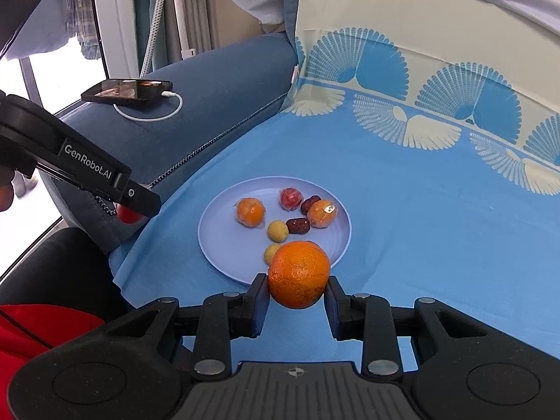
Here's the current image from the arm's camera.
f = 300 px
* **the phone depth value (inches):** 14
* **the large orange located at (300,266)_width (inches):** 1
* **farther one between the large orange located at (300,266) and the plate:** plate
